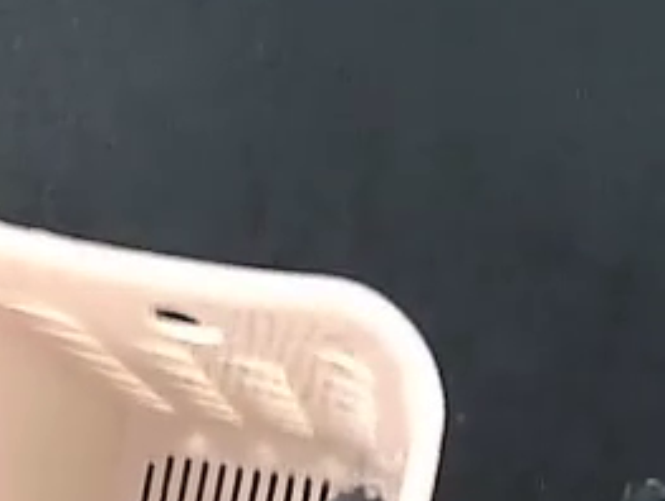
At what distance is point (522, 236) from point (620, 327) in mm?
36

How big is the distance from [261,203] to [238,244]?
0.041 ft

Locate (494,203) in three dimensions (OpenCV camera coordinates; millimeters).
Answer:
(44, -13, 310)

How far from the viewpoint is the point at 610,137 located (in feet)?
1.02

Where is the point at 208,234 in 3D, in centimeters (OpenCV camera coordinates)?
(-3.3, -0.4, 31.5)

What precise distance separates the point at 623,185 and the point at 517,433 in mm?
74

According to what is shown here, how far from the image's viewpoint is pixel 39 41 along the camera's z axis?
1.095 ft

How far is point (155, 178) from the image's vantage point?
1.052ft

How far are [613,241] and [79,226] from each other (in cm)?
14.3

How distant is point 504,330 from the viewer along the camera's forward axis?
11.83 inches

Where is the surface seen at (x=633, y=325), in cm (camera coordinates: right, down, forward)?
(8.0, 1.9, 29.8)

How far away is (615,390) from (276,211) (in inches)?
4.04

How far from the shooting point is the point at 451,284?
305mm

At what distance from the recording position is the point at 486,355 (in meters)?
0.30

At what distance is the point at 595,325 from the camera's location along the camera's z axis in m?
0.30

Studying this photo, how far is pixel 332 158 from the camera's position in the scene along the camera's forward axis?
317 millimetres

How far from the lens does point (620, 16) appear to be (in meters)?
0.32
